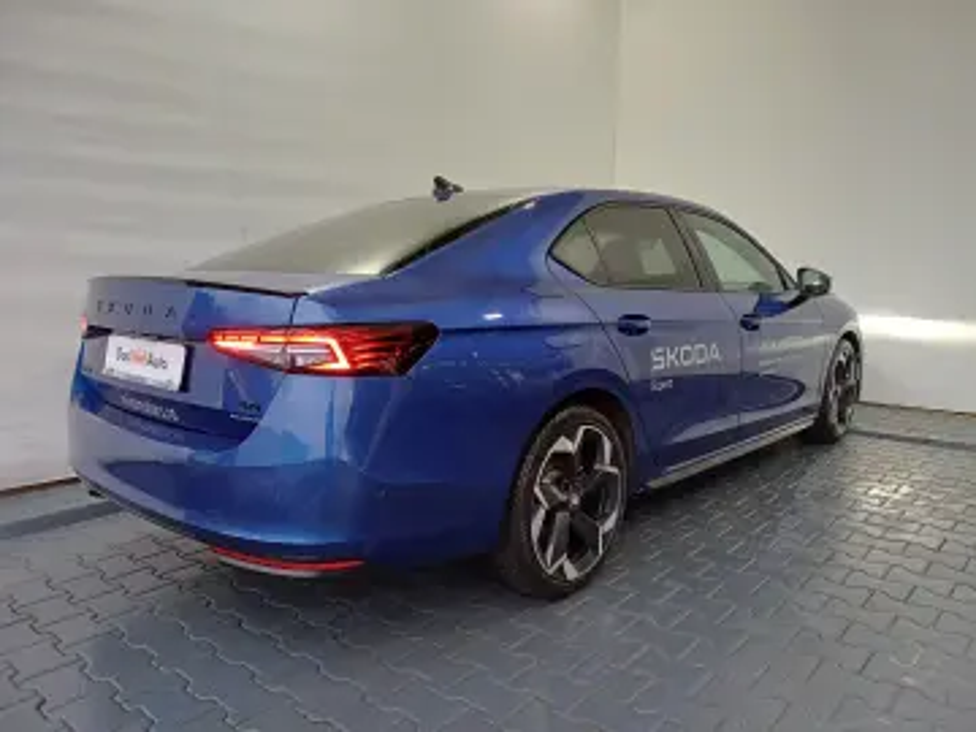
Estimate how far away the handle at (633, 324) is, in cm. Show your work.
Edges: (615, 324), (651, 324)
Real size ≈ 12.5 cm
Size in pixels = 651 - 615 = 36 px
Focal length ≈ 700 px
Distance from the camera = focal length · real size / size in pixels = 700 · 12.5 / 36 = 243.1 cm
